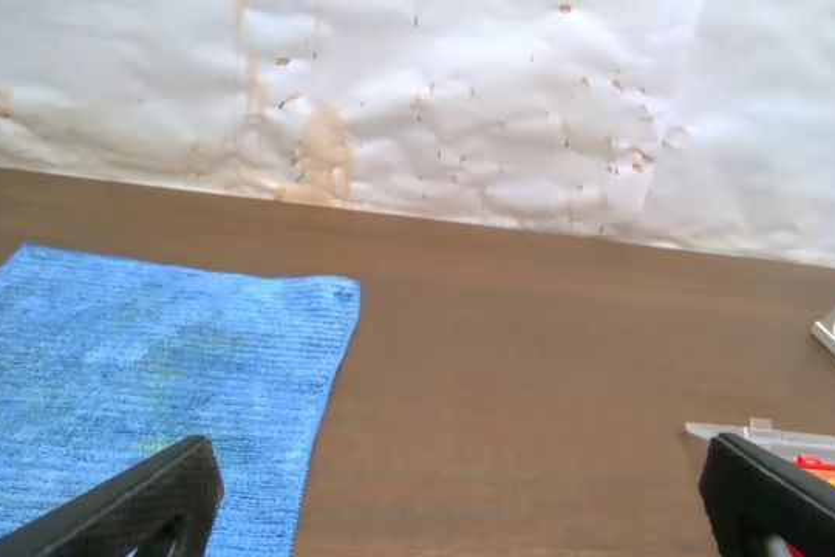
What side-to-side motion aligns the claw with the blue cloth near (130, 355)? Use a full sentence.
Laterally, the blue cloth lies away from the gripper tips by 23 cm left.

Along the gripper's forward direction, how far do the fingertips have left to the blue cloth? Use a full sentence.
Moving straight along its axis, the tool tip reaches the level of the blue cloth after 20 cm.

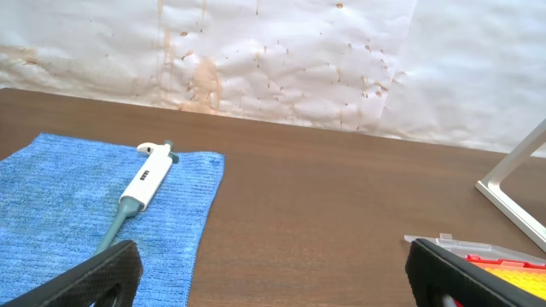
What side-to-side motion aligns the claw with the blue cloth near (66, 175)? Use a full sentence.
Laterally, the blue cloth lies away from the gripper tips by 28 cm left.

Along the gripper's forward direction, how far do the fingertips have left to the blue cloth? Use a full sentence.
Moving straight along its axis, the tool tip reaches the level of the blue cloth after 22 cm.

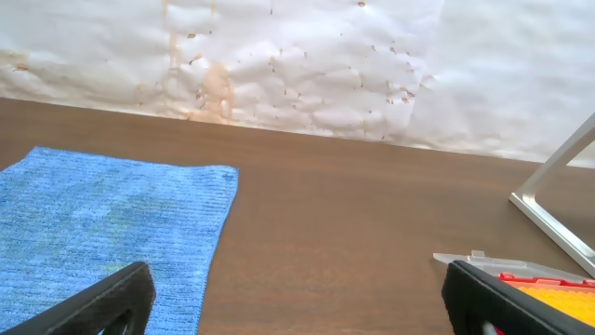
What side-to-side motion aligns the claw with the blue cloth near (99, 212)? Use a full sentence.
Laterally, the blue cloth lies away from the gripper tips by 23 cm left.

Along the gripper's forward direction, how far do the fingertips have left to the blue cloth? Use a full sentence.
Moving straight along its axis, the tool tip reaches the level of the blue cloth after 20 cm.

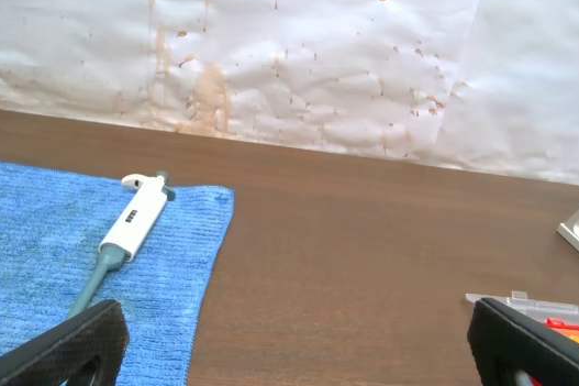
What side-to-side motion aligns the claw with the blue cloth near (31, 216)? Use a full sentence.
Laterally, the blue cloth lies away from the gripper tips by 28 cm left.

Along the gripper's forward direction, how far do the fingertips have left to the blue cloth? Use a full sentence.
Moving straight along its axis, the tool tip reaches the level of the blue cloth after 22 cm.

